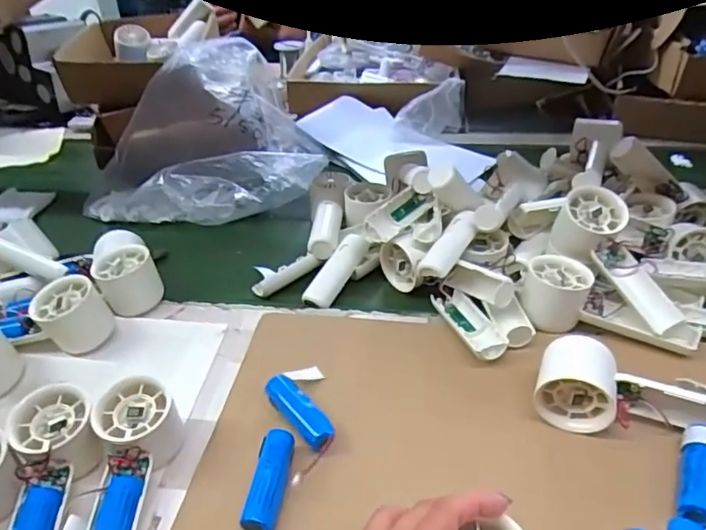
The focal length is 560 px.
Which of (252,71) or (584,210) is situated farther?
(252,71)

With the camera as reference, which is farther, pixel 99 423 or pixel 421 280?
pixel 421 280

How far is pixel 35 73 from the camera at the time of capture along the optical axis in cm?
101.3

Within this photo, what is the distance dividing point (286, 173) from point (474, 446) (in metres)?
0.436

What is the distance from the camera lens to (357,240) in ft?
2.016

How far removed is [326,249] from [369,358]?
15.7 centimetres

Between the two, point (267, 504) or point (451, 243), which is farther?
point (451, 243)

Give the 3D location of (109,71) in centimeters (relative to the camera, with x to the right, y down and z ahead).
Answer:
(-37.5, -29.8, 85.9)

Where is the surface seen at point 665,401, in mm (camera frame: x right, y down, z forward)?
(233, 101, 415)

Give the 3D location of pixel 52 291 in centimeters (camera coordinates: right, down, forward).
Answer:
(-28.3, 2.5, 52.6)

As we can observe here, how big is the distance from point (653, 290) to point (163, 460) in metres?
0.443

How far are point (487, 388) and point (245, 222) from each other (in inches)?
15.98

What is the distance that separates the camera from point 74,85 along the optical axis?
85.2 cm

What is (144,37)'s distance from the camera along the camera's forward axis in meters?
0.906

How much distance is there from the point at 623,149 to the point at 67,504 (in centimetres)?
61.3

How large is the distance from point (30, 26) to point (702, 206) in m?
1.095

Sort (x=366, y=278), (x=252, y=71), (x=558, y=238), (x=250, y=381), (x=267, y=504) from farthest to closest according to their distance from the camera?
1. (x=252, y=71)
2. (x=366, y=278)
3. (x=558, y=238)
4. (x=250, y=381)
5. (x=267, y=504)

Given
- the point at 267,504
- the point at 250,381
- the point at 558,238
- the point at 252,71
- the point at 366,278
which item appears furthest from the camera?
the point at 252,71

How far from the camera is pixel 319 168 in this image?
0.786m

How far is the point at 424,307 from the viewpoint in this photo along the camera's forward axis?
0.574 m

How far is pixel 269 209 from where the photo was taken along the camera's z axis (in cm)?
75.6

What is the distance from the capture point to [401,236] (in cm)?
57.8

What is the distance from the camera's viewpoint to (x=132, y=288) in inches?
22.29
